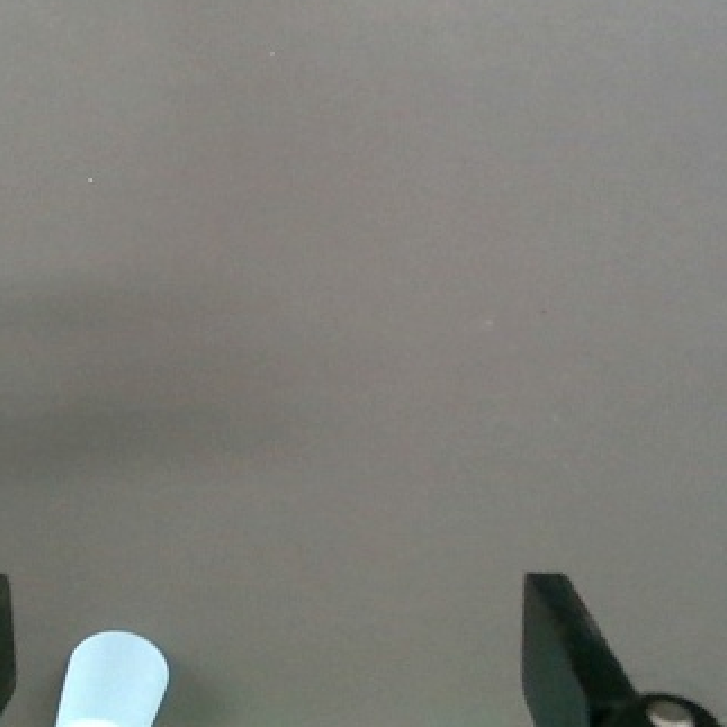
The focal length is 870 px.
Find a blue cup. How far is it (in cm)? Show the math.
Location: (111, 707)
Opposite edges: (60, 699), (154, 723)
Span in pixels = sqrt((154 - 60)^2 + (723 - 699)^2) = 97 px
Actual span: about 6.7 cm
Depth = focal length * actual span / span in pixels = 870 * 6.7 / 97 = 60.1 cm
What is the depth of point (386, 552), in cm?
63.7
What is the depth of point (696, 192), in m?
0.564
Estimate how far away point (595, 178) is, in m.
0.561
